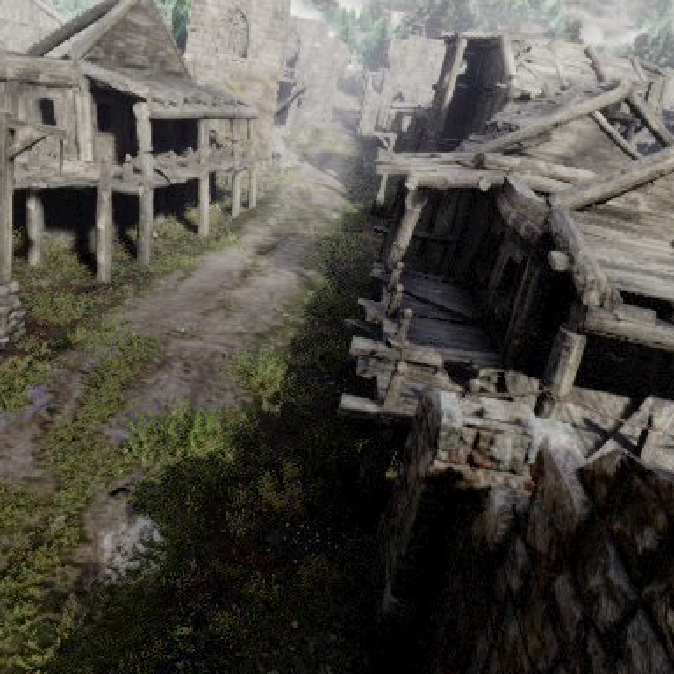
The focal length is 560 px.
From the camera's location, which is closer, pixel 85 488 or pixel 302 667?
pixel 302 667

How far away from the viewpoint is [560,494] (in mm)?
3704

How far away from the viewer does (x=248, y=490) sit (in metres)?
9.47

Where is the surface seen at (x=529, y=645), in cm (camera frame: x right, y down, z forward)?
(127, 199, 393)

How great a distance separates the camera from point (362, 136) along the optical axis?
5924 centimetres

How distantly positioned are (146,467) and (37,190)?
10.7 meters

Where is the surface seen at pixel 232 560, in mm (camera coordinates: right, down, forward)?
(-1418, 3019, 8297)

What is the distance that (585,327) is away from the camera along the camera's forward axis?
26.8ft

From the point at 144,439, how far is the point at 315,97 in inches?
2180

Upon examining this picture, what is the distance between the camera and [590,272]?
317 inches

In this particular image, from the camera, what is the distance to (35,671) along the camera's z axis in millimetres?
6423

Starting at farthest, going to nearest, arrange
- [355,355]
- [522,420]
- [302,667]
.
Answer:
[355,355]
[302,667]
[522,420]

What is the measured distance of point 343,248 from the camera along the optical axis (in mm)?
24831

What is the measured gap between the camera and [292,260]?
21.2 m

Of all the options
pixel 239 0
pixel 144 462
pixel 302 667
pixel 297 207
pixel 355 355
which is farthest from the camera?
pixel 239 0

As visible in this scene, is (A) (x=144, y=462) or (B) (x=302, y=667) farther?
(A) (x=144, y=462)

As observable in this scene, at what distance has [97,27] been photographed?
57.7ft

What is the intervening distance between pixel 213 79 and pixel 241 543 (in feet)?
110

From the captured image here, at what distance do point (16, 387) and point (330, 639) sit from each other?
7280 mm

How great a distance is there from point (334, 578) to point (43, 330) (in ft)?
29.6

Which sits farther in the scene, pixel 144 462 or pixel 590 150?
pixel 590 150

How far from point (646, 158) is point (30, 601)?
36.7ft

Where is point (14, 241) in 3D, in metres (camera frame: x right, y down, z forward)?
(-10.29, -3.16, 18.19)
